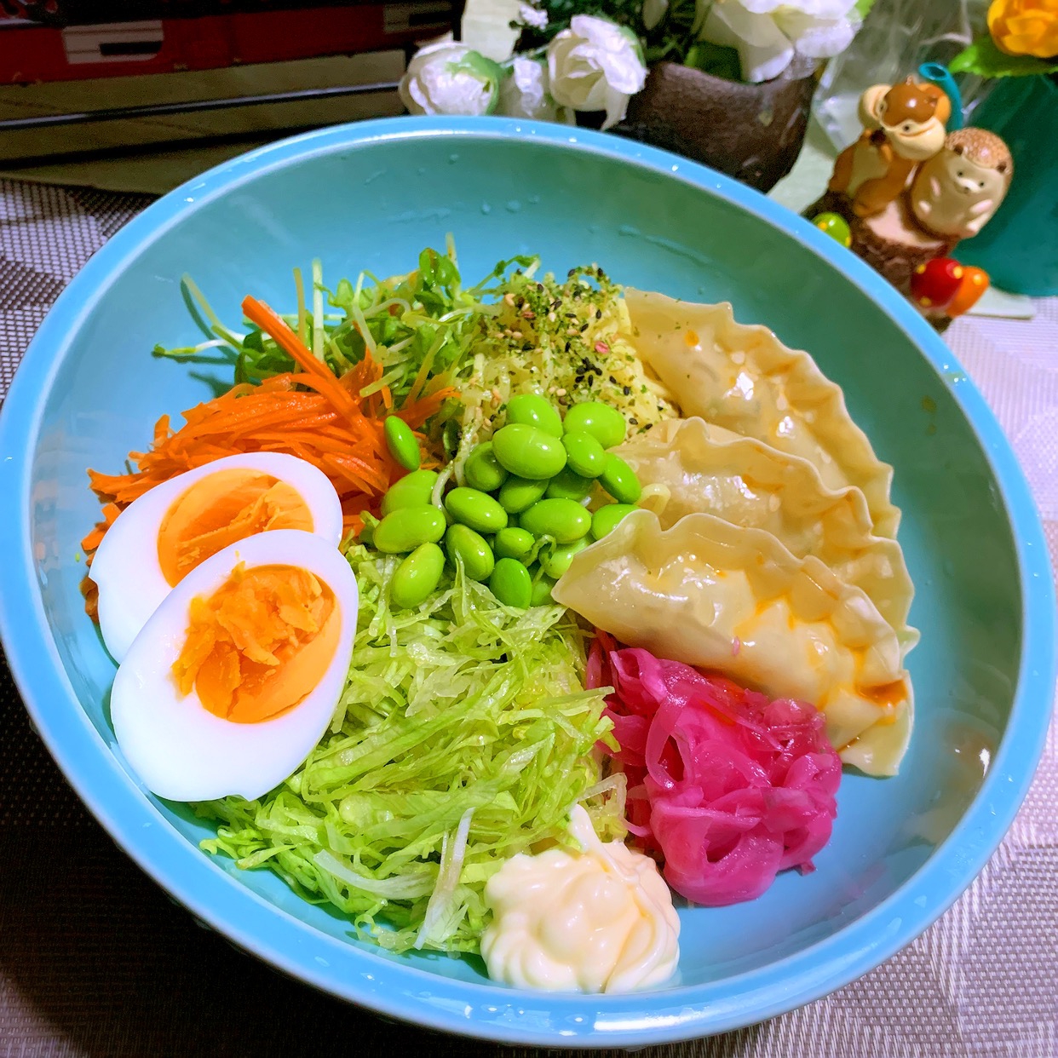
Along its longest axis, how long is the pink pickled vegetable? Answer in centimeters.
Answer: around 5.8 centimetres
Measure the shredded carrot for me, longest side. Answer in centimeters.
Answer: around 7.7 centimetres
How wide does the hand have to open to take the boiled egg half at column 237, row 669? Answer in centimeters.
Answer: around 3.7 centimetres
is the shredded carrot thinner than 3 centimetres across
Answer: nope
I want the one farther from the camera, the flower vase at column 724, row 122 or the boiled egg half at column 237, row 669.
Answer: the flower vase
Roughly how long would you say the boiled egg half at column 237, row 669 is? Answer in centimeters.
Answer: around 5.4 centimetres
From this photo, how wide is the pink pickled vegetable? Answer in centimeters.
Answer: around 3.9 centimetres
